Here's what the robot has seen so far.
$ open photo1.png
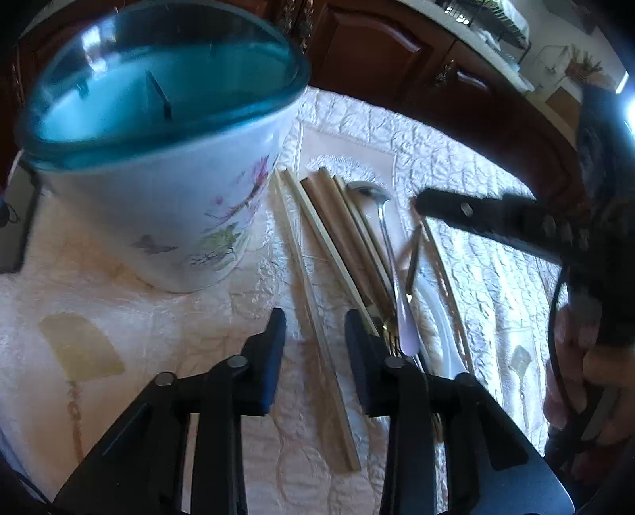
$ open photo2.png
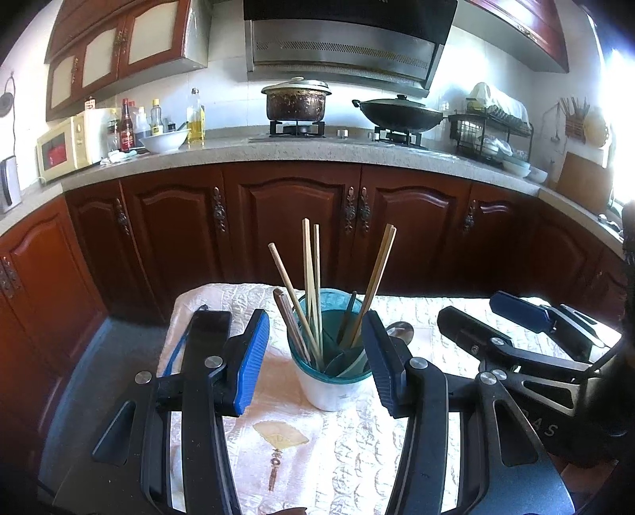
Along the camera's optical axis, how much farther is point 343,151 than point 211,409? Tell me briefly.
My estimate is 21.6 inches.
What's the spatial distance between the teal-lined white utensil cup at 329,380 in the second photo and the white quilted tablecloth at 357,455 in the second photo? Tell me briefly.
Somewhere around 5.3 inches.
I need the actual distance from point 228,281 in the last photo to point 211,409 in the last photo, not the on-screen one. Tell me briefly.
Looks like 32.9 inches.
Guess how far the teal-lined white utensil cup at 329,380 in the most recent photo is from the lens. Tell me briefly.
Depth: 9.2 inches.
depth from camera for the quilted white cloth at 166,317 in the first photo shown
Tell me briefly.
About 4.8 inches.
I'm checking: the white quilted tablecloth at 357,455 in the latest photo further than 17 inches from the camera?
Nope
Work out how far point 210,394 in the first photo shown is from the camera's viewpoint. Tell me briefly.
Estimated at 2.6 inches.
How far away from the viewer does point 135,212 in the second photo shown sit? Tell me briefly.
Maybe 26.7 inches.
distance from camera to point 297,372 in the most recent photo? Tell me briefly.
Looks like 10.6 inches.
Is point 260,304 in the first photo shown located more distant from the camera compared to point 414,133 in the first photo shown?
Nope
